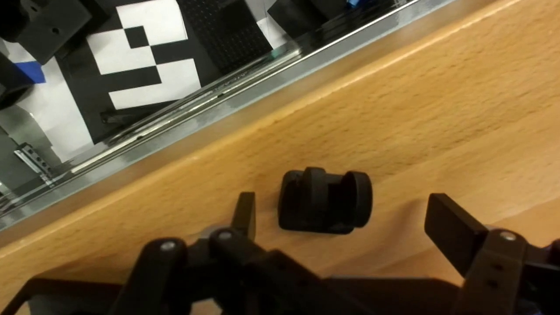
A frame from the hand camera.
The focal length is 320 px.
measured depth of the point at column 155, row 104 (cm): 36.9
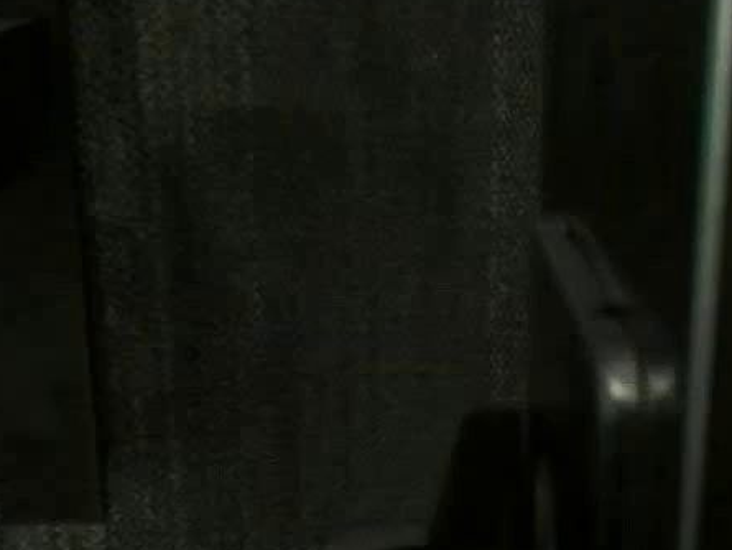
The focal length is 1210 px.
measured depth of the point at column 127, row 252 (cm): 89.7
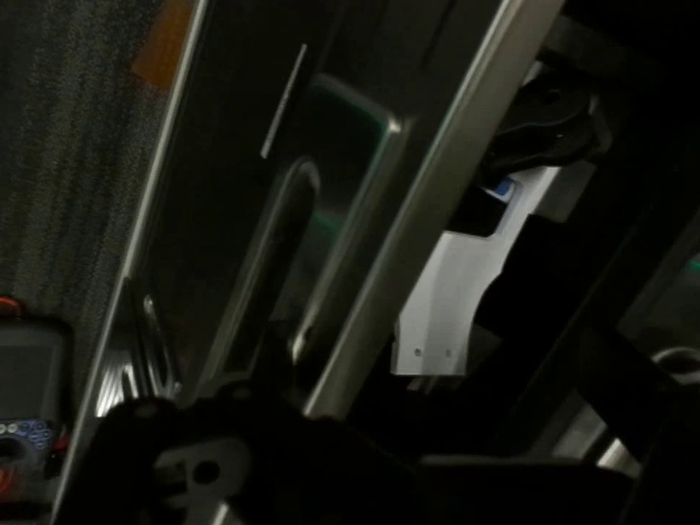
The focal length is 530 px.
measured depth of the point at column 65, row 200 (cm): 84.3
